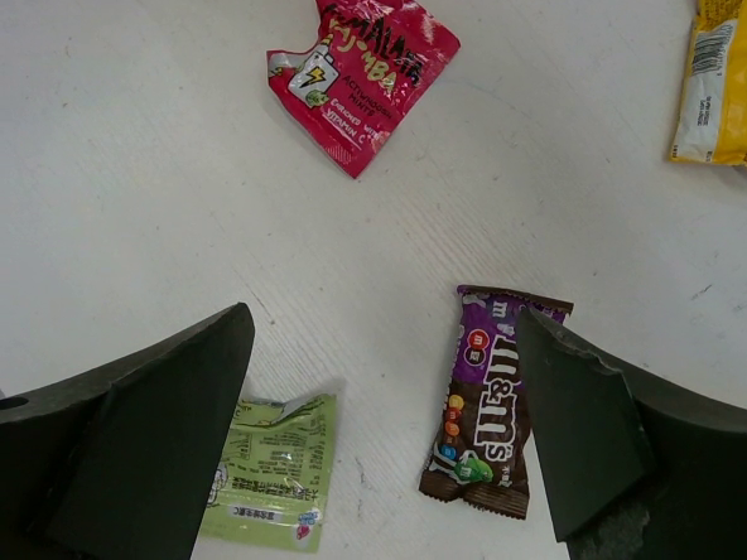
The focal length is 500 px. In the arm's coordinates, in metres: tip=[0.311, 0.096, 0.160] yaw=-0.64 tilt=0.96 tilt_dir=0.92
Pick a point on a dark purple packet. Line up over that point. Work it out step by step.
Dark purple packet: at (475, 464)
Spot straight below the gripper: (390, 310)
Error right in the picture ≈ 0.048 m
Error up in the picture ≈ -0.084 m
Picture right, in the arm's axes = (cos(yaw), sin(yaw)) = (cos(-0.64), sin(-0.64)) = (0.802, -0.597)
Picture up, in the arm's axes = (-sin(yaw), cos(yaw)) = (0.597, 0.802)
Move = error right × picture right + error up × picture up = 0.048 × (0.802, -0.597) + (-0.084) × (0.597, 0.802) = (-0.012, -0.096) m
Target = tip + move = (0.311, 0.096) + (-0.012, -0.096) = (0.299, 0.000) m
Length of the move = √((-0.012)² + (-0.096)²) = 0.097 m
Lined up already (within 0.02 m)? 0.097 ≥ 0.02, so no
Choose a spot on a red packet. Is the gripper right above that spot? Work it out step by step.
Red packet: at (380, 52)
Spot straight below the gripper: (390, 310)
Error right in the picture ≈ -0.006 m
Error up in the picture ≈ 0.151 m
Picture right, in the arm's axes = (cos(yaw), sin(yaw)) = (cos(-0.64), sin(-0.64)) = (0.802, -0.597)
Picture up, in the arm's axes = (-sin(yaw), cos(yaw)) = (0.597, 0.802)
Move = error right × picture right + error up × picture up = -0.006 × (0.802, -0.597) + 0.151 × (0.597, 0.802) = (0.085, 0.125) m
Target = tip + move = (0.311, 0.096) + (0.085, 0.125) = (0.396, 0.221) m
Length of the move = √(0.085² + 0.125²) = 0.151 m
Lined up (within 0.02 m)? 0.151 ≥ 0.02, so no
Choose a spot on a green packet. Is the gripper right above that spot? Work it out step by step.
Green packet: at (268, 497)
Spot straight below the gripper: (390, 310)
Error right in the picture ≈ -0.070 m
Error up in the picture ≈ -0.109 m
Picture right, in the arm's axes = (cos(yaw), sin(yaw)) = (cos(-0.64), sin(-0.64)) = (0.802, -0.597)
Picture up, in the arm's axes = (-sin(yaw), cos(yaw)) = (0.597, 0.802)
Move = error right × picture right + error up × picture up = -0.070 × (0.802, -0.597) + (-0.109) × (0.597, 0.802) = (-0.121, -0.046) m
Target = tip + move = (0.311, 0.096) + (-0.121, -0.046) = (0.190, 0.050) m
Length of the move = √((-0.121)² + (-0.046)²) = 0.129 m
Lined up (within 0.02 m)? 0.129 ≥ 0.02, so no
